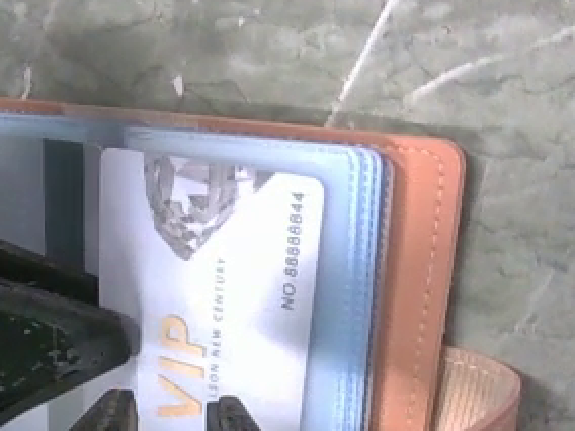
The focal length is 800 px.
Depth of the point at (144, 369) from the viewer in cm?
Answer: Approximately 19.0 cm
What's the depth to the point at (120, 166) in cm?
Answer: Approximately 18.6 cm
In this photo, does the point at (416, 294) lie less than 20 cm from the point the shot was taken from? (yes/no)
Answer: Yes
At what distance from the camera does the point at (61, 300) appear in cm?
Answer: Approximately 17.0 cm
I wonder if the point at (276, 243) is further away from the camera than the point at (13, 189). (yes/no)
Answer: No
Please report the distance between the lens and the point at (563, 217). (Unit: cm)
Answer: Approximately 15.2 cm
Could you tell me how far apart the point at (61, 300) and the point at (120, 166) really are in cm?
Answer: Approximately 3.5 cm
